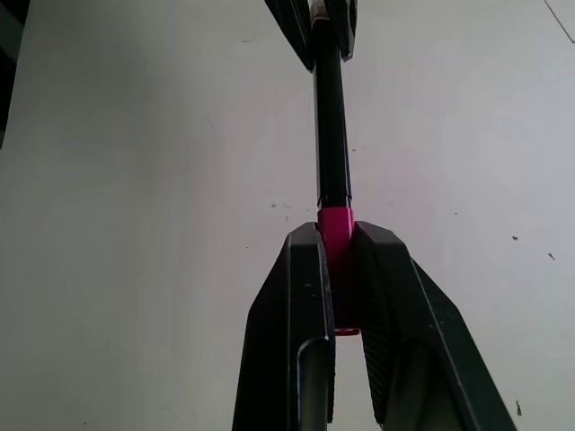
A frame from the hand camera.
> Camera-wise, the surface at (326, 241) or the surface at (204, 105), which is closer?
surface at (326, 241)
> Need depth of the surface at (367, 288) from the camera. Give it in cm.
7.5
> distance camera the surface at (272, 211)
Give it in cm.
18.8
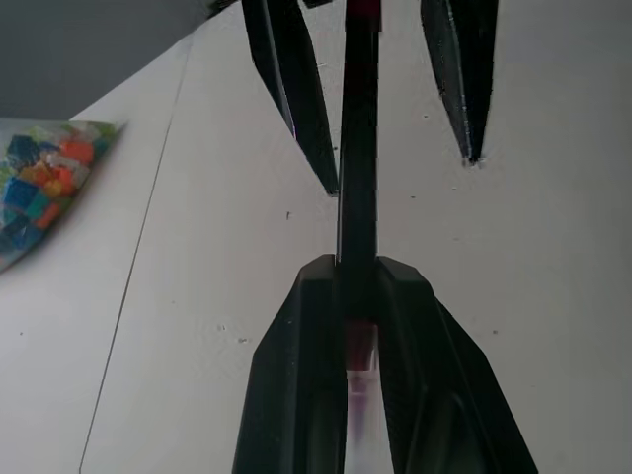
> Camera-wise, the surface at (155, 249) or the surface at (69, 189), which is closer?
surface at (155, 249)
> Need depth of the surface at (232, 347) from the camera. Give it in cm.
20.4
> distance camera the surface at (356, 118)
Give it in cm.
10.3
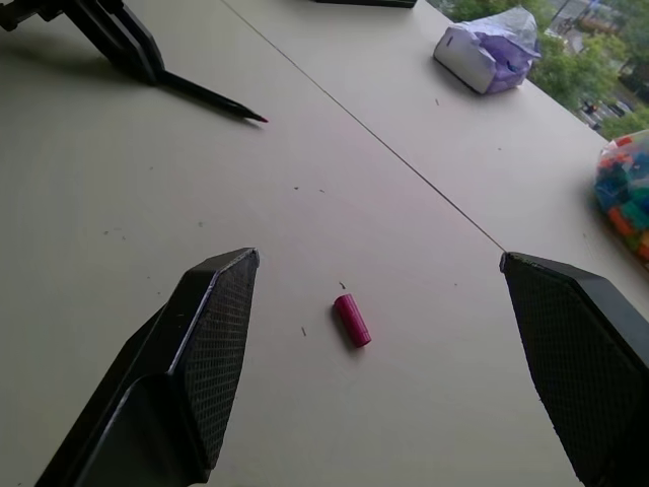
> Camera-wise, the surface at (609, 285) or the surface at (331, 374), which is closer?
surface at (609, 285)
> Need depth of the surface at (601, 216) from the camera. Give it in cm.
43.1
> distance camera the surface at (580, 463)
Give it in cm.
7.0
